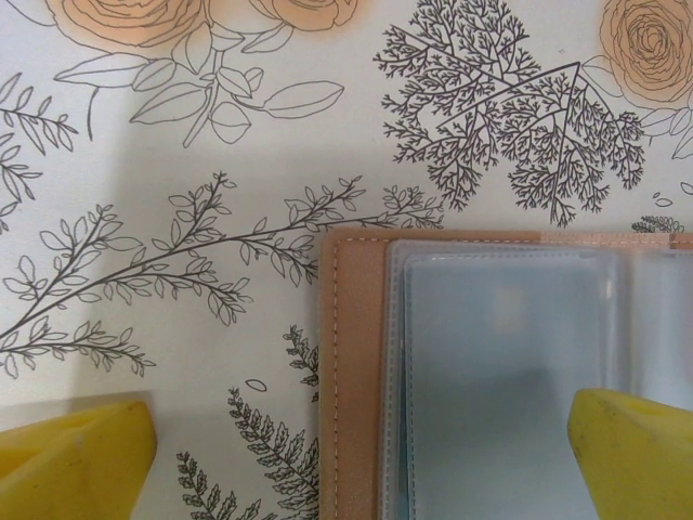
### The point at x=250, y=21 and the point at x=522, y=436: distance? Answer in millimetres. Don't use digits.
one hundred twenty-six millimetres

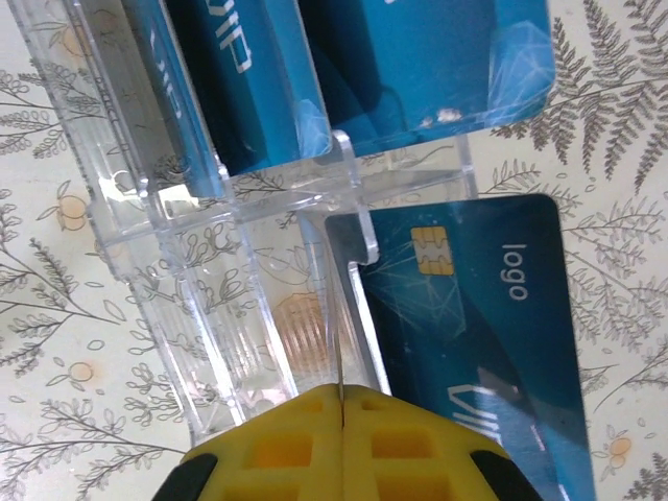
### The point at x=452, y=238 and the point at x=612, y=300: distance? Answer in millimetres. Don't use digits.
one hundred seventy-four millimetres

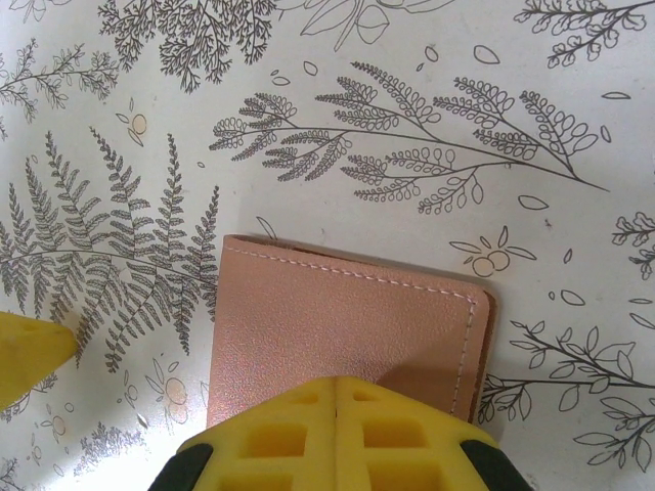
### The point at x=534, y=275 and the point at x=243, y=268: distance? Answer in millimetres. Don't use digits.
seventy-six millimetres

